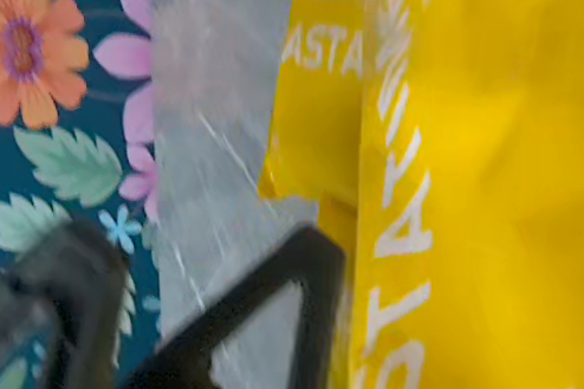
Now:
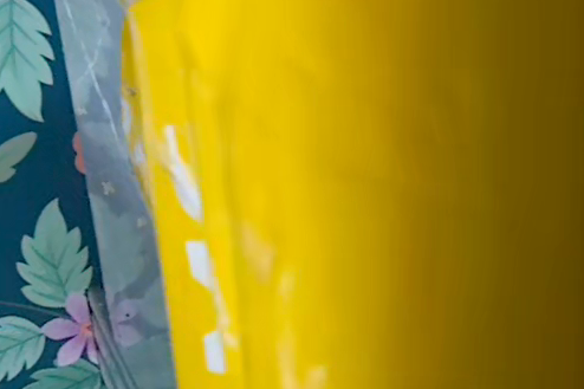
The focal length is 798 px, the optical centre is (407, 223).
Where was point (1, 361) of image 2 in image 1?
out of view
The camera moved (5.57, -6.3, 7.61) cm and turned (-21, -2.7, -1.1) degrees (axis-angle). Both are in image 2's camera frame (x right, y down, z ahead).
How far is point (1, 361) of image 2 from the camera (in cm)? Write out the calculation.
In image 1: out of view, so can't triangulate
Estimated depth ≈ 58.8 cm
